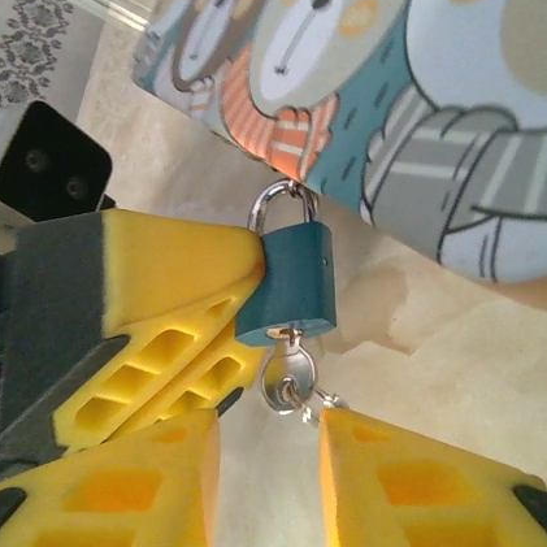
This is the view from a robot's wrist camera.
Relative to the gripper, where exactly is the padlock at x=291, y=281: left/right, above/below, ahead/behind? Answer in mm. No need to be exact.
right 5 millimetres, up 14 millimetres and forward 31 millimetres
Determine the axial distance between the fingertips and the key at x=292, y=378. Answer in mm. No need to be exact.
around 21 millimetres
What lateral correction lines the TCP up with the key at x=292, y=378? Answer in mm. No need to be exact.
right 5 millimetres
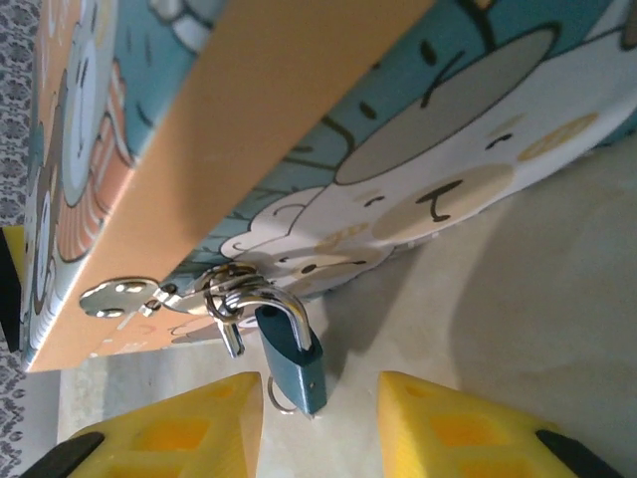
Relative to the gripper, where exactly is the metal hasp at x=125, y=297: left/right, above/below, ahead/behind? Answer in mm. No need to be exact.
left 41 millimetres, up 27 millimetres and back 1 millimetre
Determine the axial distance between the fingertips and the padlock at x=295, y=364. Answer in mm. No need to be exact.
around 7 millimetres
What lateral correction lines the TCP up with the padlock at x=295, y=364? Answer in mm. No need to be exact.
left 7 millimetres
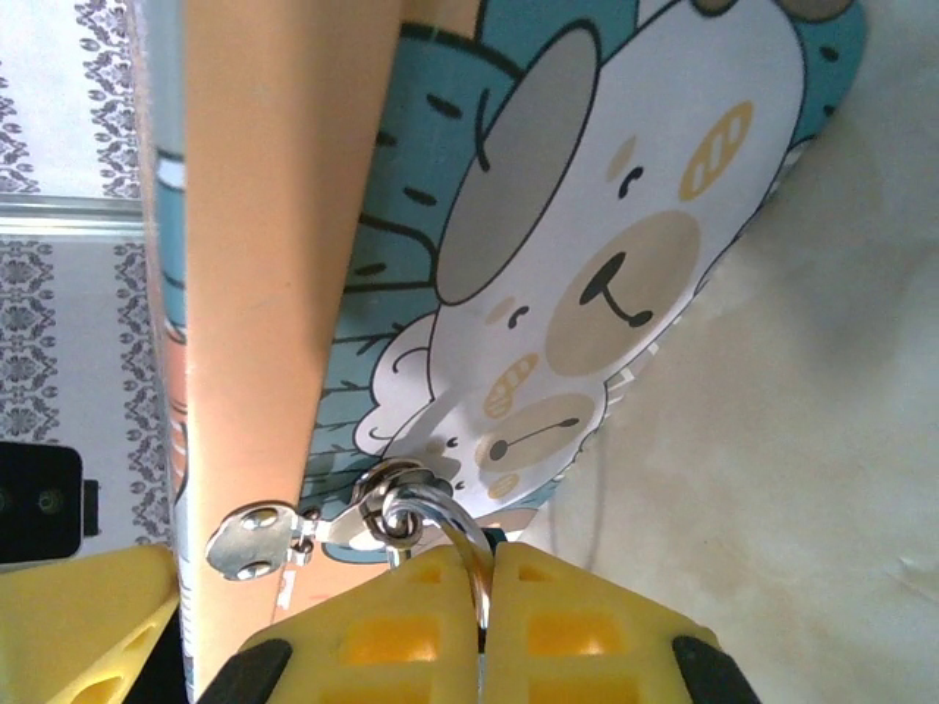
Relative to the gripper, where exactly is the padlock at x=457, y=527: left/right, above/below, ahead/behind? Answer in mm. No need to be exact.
left 3 millimetres, up 10 millimetres and forward 0 millimetres
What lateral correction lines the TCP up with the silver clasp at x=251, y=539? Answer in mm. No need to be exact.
left 29 millimetres
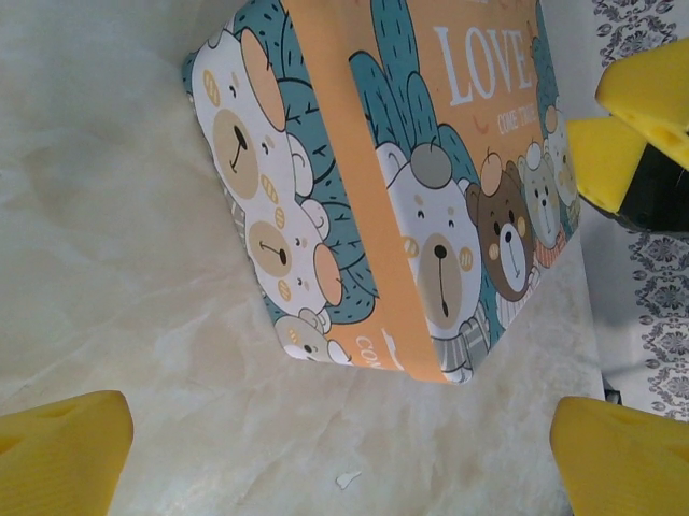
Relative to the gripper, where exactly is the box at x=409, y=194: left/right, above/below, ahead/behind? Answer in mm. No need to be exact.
right 18 millimetres, up 39 millimetres and forward 40 millimetres
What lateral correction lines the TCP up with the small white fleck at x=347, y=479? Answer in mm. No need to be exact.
right 3 millimetres
